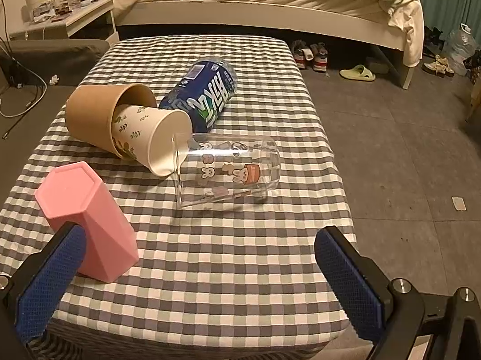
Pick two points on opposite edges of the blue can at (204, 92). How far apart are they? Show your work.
True span ~ 6.1 cm
Edges: (182, 77), (224, 106)
Apparent span = sqrt((224 - 182)**2 + (106 - 77)**2) = 51 px
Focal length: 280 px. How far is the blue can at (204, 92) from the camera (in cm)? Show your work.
Depth = focal length * true span / apparent span = 280 * 6.1 / 51 = 33.5 cm
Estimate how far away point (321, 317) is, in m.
0.180
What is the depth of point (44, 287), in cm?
6.9
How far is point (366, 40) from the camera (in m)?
1.258
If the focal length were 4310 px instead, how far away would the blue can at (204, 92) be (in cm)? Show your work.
Depth = focal length * true span / apparent span = 4310 * 6.1 / 51 = 515.5 cm
